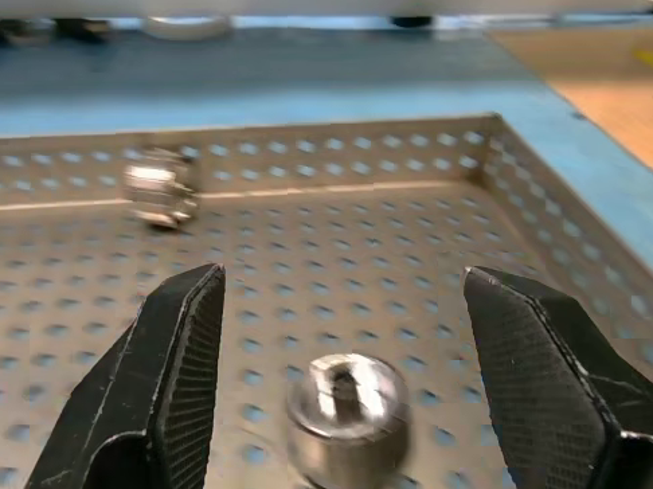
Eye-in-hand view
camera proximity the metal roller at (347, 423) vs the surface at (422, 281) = The metal roller at (347, 423).
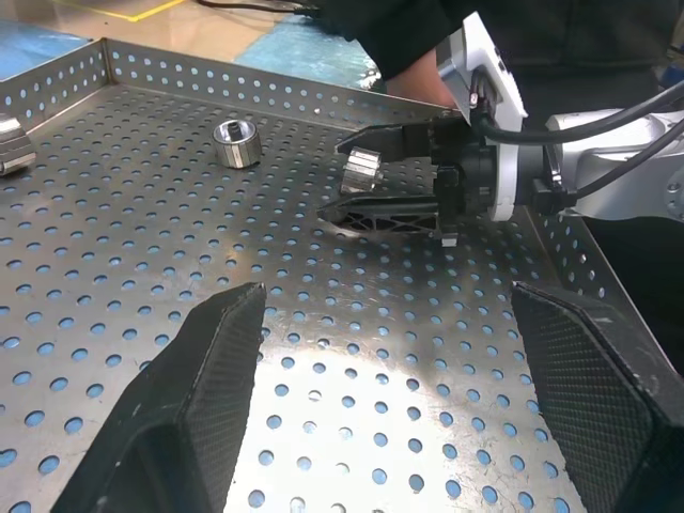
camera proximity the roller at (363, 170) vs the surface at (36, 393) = The surface at (36, 393).
